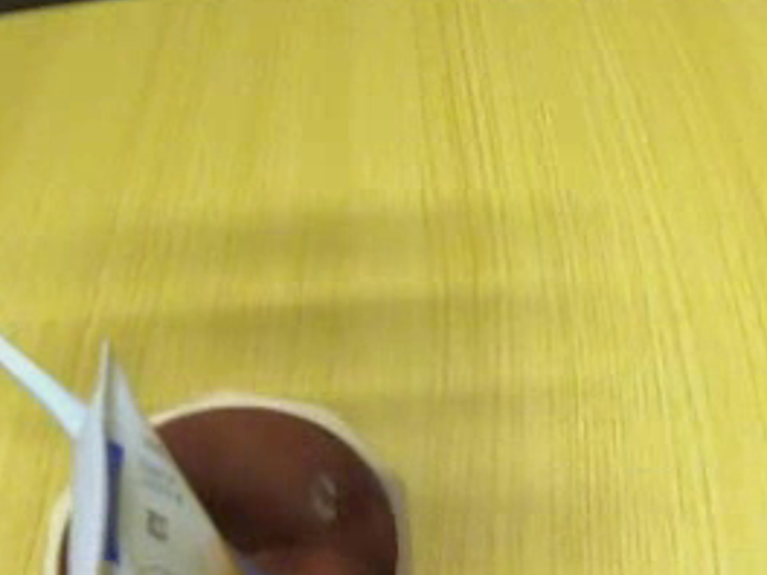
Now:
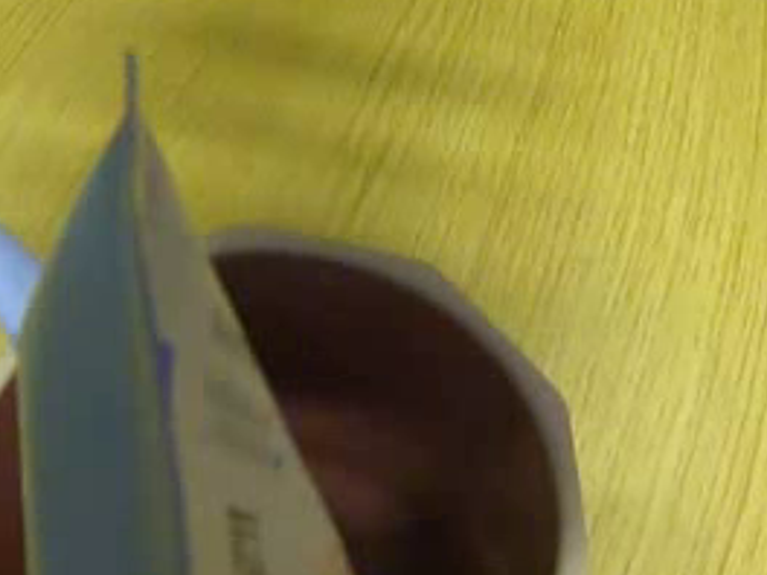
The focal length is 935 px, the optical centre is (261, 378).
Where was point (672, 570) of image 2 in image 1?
out of view
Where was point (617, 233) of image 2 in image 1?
out of view
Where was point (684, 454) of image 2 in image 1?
out of view
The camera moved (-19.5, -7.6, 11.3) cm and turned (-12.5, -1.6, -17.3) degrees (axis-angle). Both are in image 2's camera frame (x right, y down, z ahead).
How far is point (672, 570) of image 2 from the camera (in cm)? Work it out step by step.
In image 1: out of view, so can't triangulate
Estimated depth ≈ 19.9 cm
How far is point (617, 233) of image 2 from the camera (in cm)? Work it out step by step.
In image 1: out of view, so can't triangulate
Estimated depth ≈ 23.3 cm
